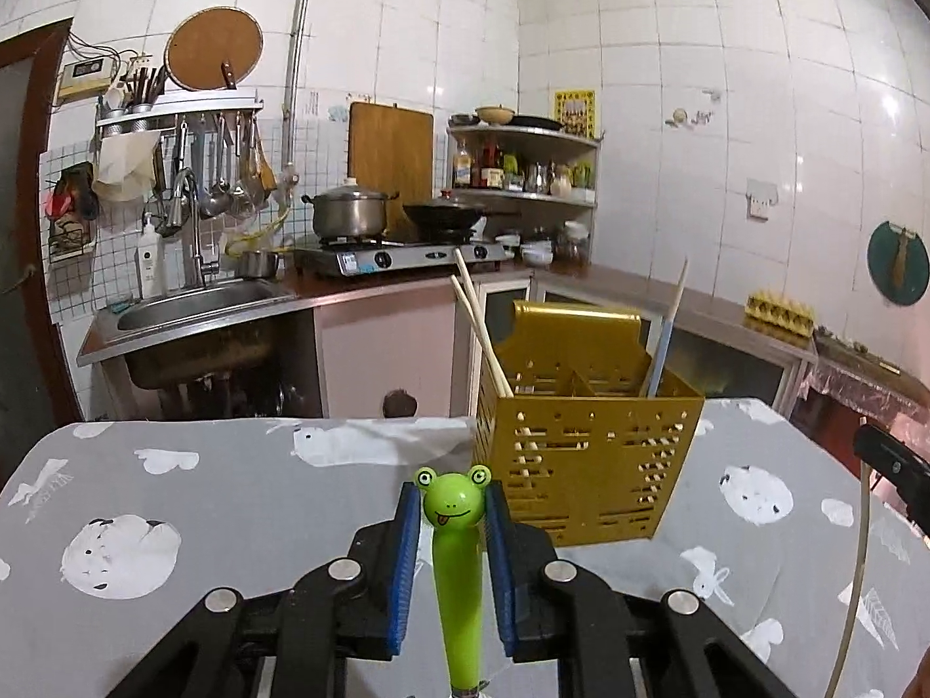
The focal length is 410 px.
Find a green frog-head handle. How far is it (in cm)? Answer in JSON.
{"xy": [452, 502], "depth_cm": 10.9}
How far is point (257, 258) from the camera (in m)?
1.208
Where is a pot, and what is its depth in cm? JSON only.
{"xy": [350, 209], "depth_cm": 113.2}
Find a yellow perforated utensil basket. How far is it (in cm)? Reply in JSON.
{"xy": [587, 458], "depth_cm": 25.3}
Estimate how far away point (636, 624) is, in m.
0.060
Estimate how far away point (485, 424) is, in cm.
27.3
